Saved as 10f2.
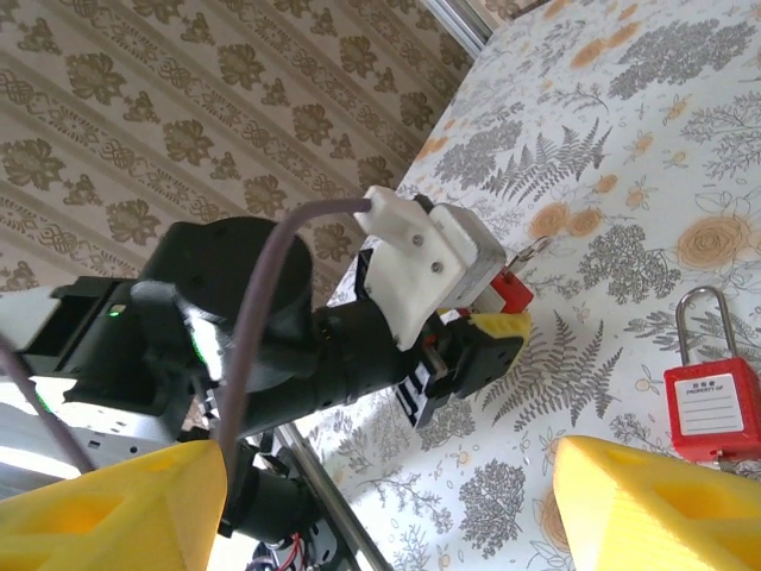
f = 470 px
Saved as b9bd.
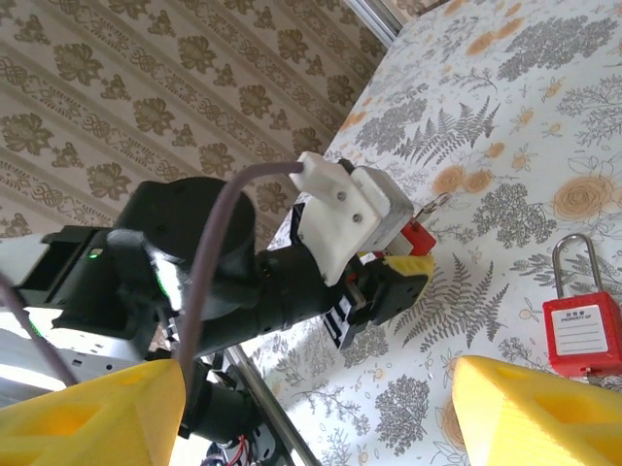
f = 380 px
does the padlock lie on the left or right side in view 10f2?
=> Right
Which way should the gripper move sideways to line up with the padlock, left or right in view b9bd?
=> Right
